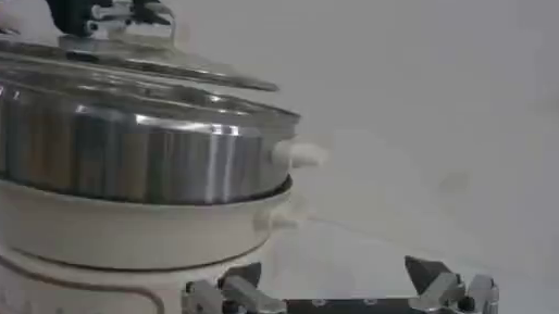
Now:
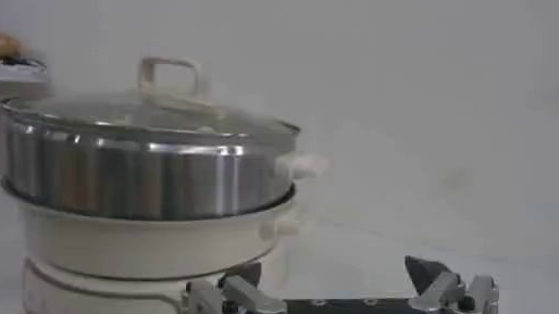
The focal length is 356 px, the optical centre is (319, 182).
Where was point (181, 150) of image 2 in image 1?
[171, 125]
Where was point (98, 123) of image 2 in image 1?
[79, 86]
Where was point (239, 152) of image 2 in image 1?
[235, 133]
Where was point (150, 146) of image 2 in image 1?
[137, 117]
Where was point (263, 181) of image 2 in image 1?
[260, 167]
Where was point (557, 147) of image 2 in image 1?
[556, 154]
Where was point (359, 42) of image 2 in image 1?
[361, 35]
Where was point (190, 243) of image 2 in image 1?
[176, 231]
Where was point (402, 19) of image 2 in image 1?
[407, 13]
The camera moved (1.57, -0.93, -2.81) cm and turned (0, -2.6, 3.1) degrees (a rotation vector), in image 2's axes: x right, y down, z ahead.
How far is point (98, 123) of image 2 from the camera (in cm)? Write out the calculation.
Same point in image 1: (79, 86)
Lens distortion: small
With the camera's turn undone = (79, 86) rotated by (0, 2.6, -3.1) degrees = (97, 101)
Parallax in y = 101 - 123 = -22 px
Pixels from centre = 101 - 182 = -81 px
Depth = (focal length * move down - pixels from centre * move ahead) / parallax = (356 * (-0.93) - (-81) * (-2.81)) / (-22) = (-331.08 - 227.61) / (-22) = -558.69 / (-22) = 25.4 cm
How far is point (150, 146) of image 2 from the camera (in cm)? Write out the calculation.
Same point in image 1: (137, 117)
Lens distortion: small
With the camera's turn undone = (137, 117) rotated by (0, 2.6, -3.1) degrees = (154, 128)
Parallax in y = 128 - 146 = -18 px
Pixels from centre = 128 - 182 = -54 px
Depth = (focal length * move down - pixels from centre * move ahead) / parallax = (356 * (-0.93) - (-54) * (-2.81)) / (-18) = (-331.08 - 151.74) / (-18) = -482.82 / (-18) = 26.8 cm
